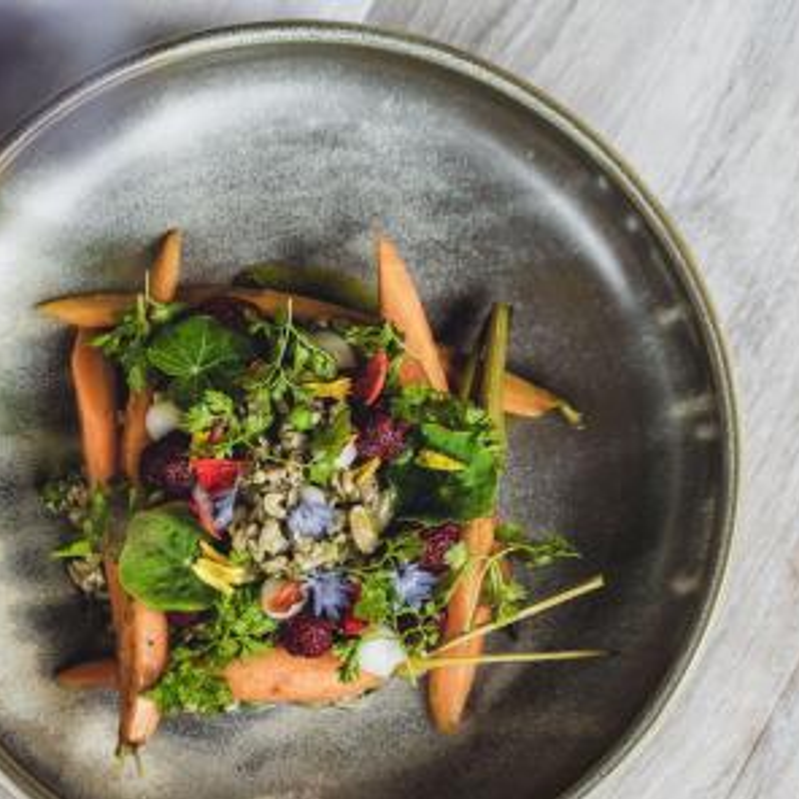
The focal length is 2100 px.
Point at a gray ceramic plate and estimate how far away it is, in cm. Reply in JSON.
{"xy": [314, 203], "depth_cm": 61.7}
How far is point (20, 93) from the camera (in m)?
0.64
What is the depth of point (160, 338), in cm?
59.1
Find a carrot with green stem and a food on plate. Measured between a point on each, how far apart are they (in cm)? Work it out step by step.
Carrot with green stem: pixel (476, 546), depth: about 60.8 cm
Food on plate: pixel (290, 492), depth: about 58.0 cm
Gap across the image: about 5.7 cm
Depth gap = 60.8 - 58.0 = 2.8 cm
Total distance = sqrt(gap across the image^2 + depth gap^2) = sqrt(5.7^2 + 2.8^2) = 6.4 cm
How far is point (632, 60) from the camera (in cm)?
65.6
